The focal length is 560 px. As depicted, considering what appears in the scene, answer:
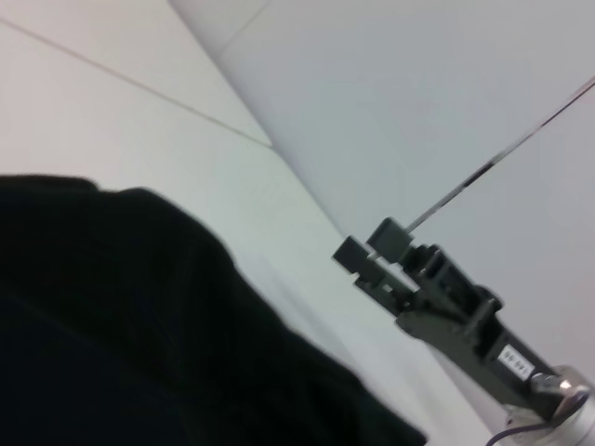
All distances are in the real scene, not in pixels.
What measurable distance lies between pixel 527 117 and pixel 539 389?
40.8cm

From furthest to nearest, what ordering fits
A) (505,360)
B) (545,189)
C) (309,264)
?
(545,189), (309,264), (505,360)

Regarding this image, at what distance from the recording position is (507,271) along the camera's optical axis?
66.7 centimetres

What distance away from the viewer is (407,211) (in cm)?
72.1

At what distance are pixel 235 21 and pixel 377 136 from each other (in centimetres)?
29.2

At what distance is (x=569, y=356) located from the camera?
2.082ft

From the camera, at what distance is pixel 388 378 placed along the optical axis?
497 millimetres

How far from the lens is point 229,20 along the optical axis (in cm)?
85.7

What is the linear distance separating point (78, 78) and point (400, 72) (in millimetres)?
454

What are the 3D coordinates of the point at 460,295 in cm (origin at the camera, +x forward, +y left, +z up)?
(35.9, -10.7, -4.4)

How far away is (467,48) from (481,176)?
161 millimetres

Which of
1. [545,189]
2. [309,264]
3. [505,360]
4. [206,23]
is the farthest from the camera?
[206,23]

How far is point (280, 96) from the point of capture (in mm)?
811

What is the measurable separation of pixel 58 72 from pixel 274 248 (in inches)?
8.59

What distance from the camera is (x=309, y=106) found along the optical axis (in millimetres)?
791

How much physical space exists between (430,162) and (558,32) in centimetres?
20.4

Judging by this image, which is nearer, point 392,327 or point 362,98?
point 392,327

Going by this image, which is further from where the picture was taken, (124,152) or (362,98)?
(362,98)

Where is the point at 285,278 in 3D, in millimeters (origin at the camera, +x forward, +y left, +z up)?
(465, 5, -42)

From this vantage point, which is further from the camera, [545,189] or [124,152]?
[545,189]

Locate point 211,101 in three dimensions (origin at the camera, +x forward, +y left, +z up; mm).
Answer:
(672, 95, 149)

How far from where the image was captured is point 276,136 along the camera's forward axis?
80.8 centimetres

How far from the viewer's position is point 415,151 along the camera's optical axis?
0.72m
